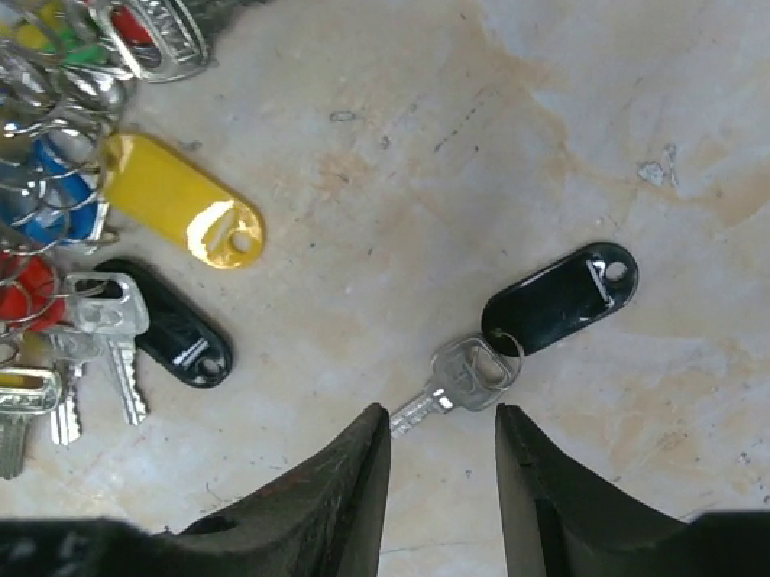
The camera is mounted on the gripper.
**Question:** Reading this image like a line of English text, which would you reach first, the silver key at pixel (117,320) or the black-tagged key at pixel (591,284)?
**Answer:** the silver key

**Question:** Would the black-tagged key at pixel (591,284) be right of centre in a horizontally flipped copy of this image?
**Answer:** no

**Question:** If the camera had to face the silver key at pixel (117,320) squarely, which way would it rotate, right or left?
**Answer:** left

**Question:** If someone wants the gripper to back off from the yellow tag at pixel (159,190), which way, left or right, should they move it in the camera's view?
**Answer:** right

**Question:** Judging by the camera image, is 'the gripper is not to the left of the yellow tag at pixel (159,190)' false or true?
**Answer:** true

